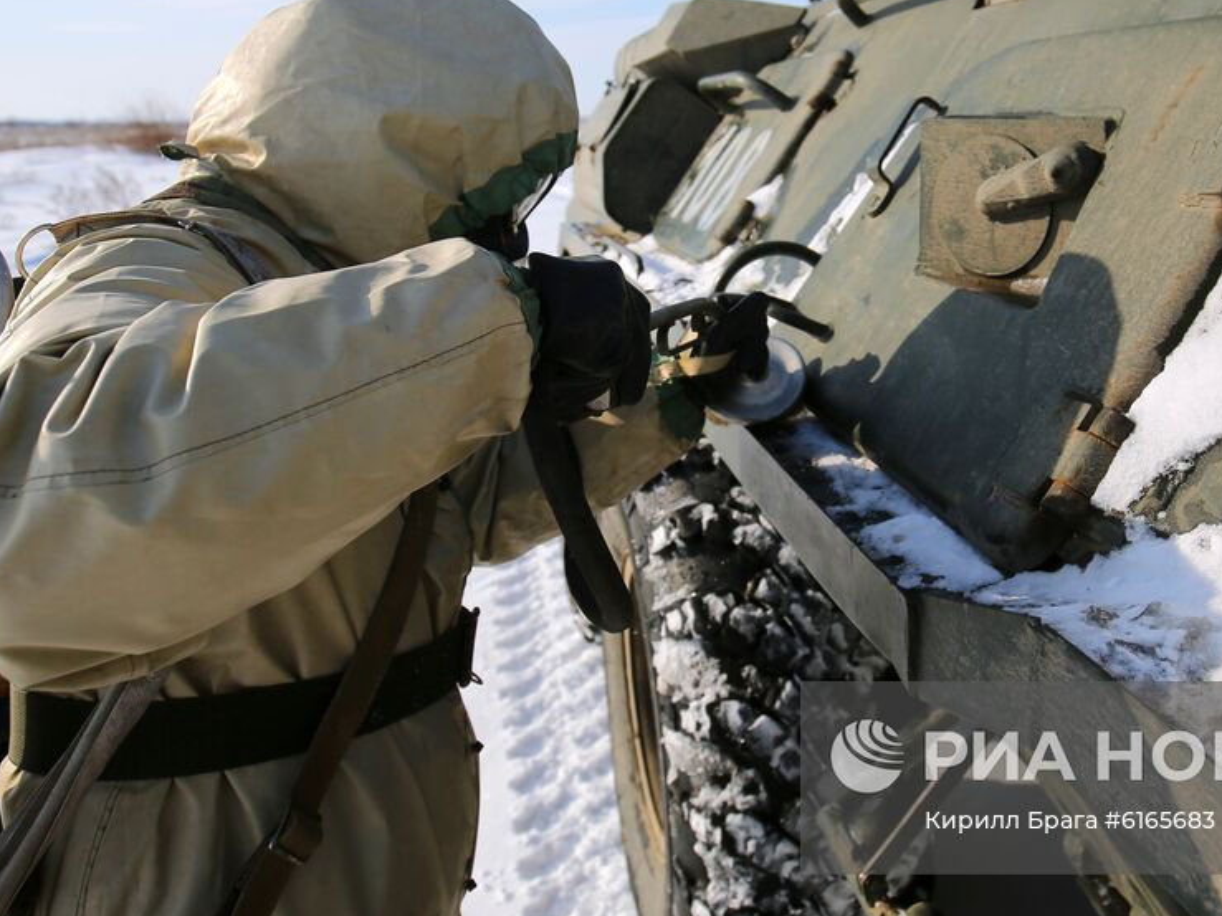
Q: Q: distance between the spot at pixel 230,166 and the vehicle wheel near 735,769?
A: 0.89 meters
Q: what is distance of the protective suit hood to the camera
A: 1.38 meters
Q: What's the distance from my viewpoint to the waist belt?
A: 1.29 meters
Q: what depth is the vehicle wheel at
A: 1.84 meters
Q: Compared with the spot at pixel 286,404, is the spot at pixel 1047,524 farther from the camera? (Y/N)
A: Y
